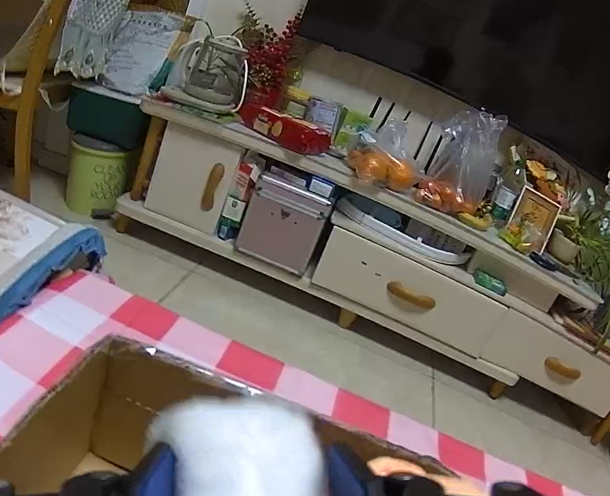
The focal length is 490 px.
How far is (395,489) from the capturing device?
97 millimetres

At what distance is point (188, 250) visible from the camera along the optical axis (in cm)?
144.6

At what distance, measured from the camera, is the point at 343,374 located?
3.900 ft

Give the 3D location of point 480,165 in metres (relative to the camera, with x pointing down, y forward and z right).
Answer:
(-0.232, 1.238, 0.463)

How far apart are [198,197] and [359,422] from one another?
1042mm

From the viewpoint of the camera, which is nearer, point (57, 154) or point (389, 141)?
point (389, 141)

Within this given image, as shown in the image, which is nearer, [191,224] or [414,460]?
[414,460]

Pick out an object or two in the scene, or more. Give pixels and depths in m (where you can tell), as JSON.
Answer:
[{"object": "open cardboard box", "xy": [101, 397], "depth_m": 0.243}, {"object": "white soft roll", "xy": [245, 481]}]

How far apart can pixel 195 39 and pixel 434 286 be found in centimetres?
100.5

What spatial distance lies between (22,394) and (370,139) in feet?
3.636

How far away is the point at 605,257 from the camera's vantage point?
1293 millimetres

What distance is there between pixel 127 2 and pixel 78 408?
4.813 feet

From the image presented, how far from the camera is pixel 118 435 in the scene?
0.825 ft

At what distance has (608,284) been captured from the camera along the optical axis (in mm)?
1262

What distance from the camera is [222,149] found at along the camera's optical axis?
127.9 centimetres

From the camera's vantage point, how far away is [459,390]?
51.55 inches

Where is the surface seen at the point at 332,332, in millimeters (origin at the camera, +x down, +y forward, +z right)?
(231, 1332, 77)
